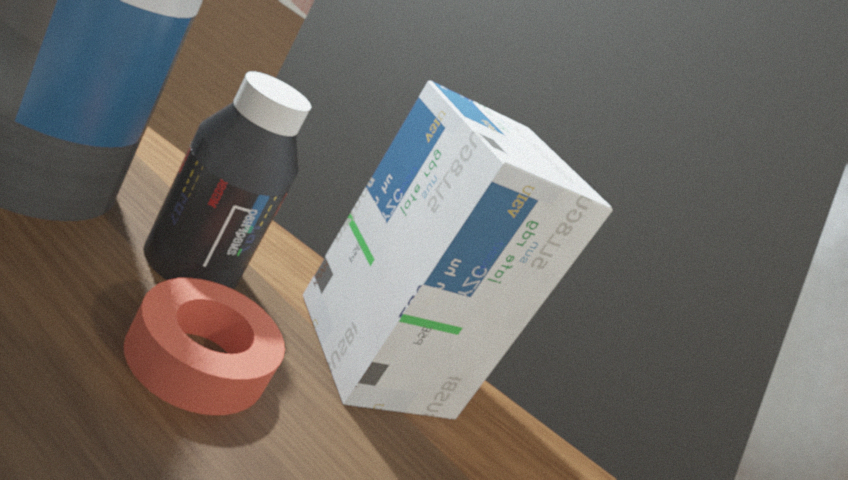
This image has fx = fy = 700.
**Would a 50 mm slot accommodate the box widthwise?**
no

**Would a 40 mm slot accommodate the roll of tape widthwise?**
no

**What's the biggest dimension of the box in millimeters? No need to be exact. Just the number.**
151

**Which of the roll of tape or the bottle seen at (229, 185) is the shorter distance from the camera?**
roll of tape

